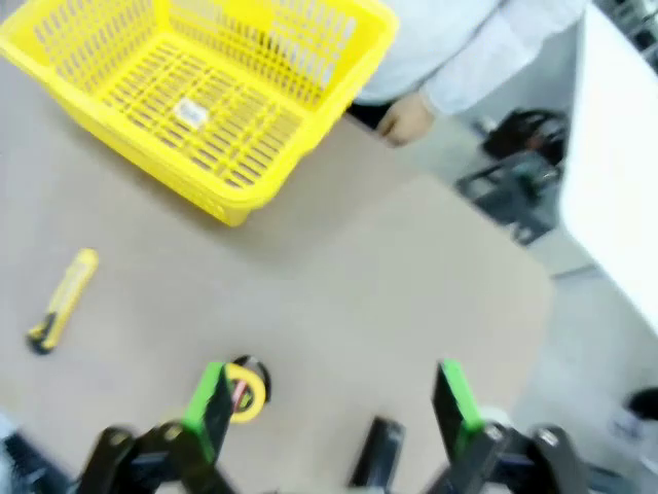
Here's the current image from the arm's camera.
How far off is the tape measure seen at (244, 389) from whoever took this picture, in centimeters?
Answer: 37.3 centimeters.
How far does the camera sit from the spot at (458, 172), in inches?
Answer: 67.3 inches.
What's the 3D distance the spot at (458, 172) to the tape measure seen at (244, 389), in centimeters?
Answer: 161.1 centimeters.
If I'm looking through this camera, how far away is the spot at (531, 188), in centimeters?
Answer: 120.5 centimeters.
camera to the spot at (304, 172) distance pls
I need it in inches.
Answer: 18.1 inches.
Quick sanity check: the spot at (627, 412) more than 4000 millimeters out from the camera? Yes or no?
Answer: No.
